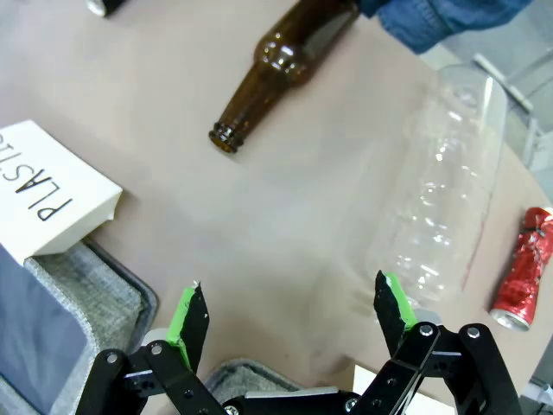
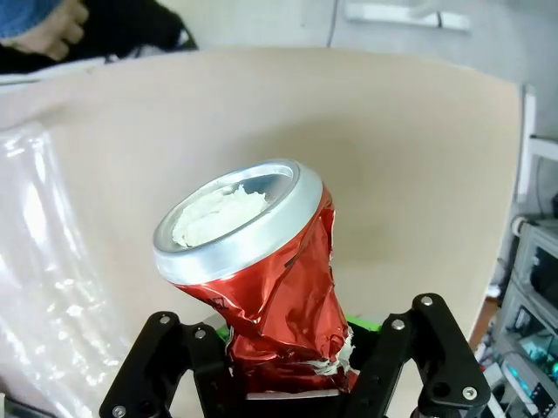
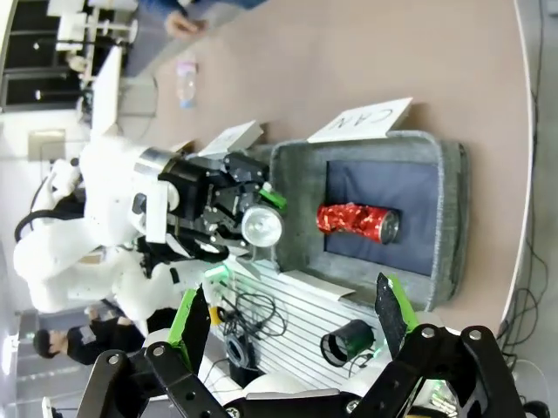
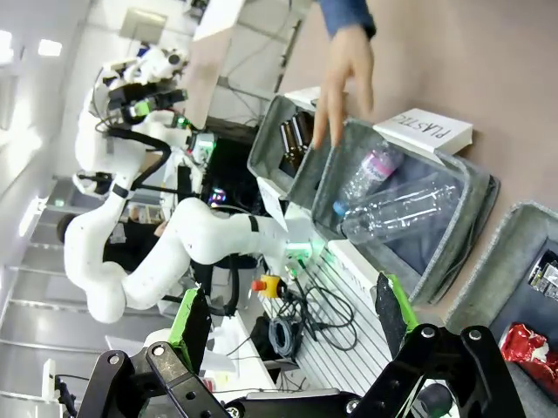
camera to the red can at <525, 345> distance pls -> 27.8cm
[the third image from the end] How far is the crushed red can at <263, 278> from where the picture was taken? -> 8.7cm
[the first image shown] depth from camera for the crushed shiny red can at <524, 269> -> 24.7cm
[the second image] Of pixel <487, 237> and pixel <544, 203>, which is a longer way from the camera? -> pixel <544, 203>
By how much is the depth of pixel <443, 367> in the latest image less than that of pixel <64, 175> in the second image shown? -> 7.4cm
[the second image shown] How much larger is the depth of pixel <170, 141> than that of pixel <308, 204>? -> 6.7cm
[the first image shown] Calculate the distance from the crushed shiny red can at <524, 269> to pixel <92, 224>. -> 39.2cm
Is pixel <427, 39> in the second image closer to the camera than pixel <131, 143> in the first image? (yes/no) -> no
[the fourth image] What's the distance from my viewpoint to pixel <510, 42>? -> 34.9cm
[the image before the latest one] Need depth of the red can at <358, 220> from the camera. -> 45.9cm
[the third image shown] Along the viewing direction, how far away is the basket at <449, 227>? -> 32.8cm
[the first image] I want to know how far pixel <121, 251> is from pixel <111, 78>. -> 16.0cm
